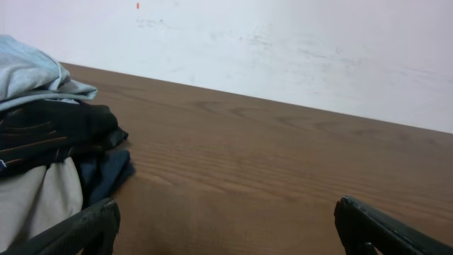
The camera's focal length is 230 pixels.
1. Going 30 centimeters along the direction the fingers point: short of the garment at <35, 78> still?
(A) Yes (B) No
B
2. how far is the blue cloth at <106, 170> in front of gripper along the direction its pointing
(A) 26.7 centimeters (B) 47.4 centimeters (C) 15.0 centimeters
C
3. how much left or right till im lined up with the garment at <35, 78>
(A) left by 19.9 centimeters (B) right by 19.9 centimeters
A
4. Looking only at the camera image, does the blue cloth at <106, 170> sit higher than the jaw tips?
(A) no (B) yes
B
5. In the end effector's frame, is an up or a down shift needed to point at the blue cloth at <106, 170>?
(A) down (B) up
A
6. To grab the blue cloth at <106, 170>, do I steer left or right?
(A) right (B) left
B
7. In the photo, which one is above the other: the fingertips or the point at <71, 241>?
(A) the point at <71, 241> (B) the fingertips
B
